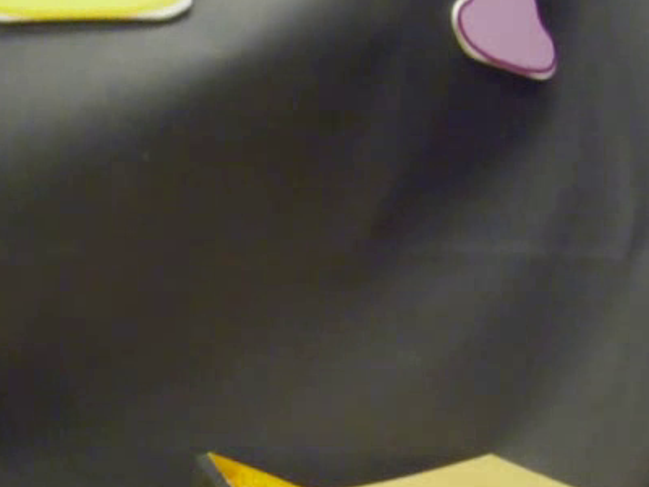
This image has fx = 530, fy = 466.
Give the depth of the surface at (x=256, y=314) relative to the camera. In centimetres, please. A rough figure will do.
34 cm
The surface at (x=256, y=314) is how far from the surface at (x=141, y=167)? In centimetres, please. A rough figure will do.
13 cm
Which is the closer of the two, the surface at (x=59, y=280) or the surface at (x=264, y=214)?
the surface at (x=59, y=280)
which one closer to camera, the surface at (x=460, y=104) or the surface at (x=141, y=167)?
the surface at (x=141, y=167)
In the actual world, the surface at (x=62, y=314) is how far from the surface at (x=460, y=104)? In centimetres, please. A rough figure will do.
34 cm
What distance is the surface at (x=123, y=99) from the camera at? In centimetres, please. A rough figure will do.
28 cm
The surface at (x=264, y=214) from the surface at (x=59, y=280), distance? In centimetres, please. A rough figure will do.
14 cm
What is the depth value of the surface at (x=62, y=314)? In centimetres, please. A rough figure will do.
28 cm
